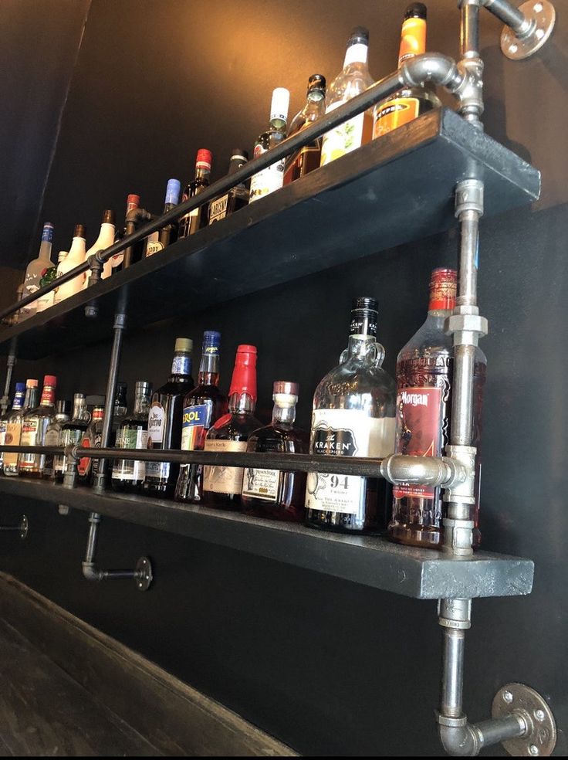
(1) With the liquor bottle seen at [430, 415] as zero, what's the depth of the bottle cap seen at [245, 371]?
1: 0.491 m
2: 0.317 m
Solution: 2
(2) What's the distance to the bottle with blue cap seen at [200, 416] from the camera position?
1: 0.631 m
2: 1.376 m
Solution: 2
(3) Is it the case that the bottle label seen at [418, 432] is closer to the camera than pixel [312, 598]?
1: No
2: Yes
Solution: 2
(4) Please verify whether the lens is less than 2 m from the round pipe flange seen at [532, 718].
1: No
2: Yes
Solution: 2
